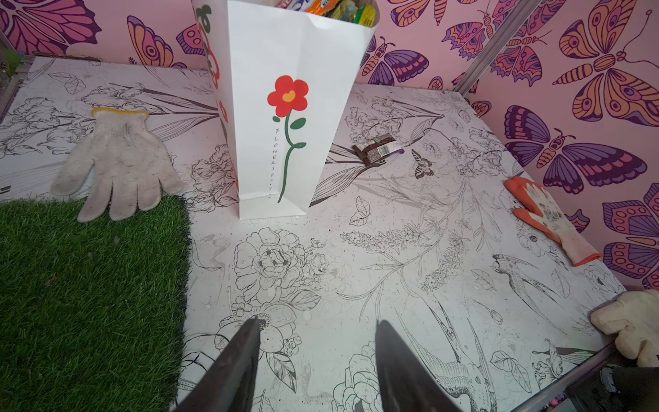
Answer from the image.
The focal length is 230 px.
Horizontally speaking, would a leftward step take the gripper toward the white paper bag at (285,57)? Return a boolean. true
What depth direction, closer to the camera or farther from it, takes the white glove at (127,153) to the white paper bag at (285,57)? closer
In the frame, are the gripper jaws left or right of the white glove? right
